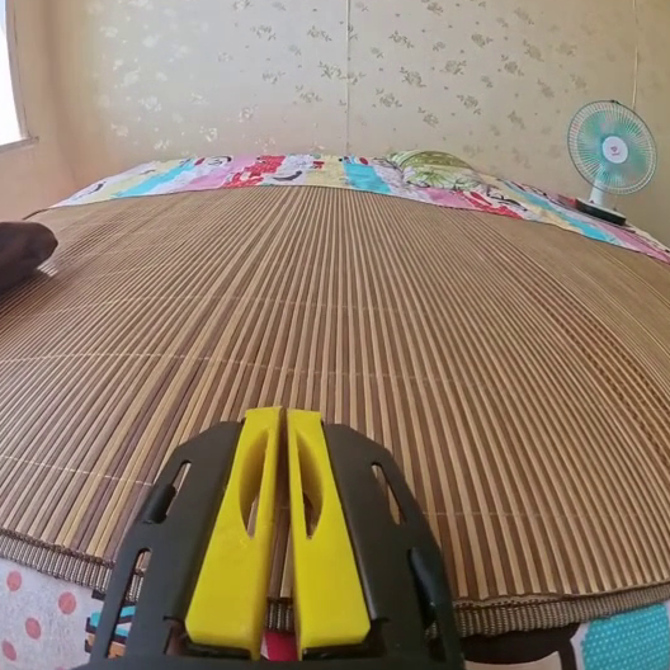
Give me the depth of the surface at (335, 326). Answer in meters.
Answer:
0.37 m.
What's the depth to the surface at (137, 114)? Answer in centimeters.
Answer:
166 cm.
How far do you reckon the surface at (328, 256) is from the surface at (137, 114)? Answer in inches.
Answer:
75 in.
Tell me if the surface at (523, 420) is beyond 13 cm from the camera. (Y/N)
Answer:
Y.
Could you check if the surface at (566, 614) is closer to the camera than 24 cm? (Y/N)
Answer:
Y.
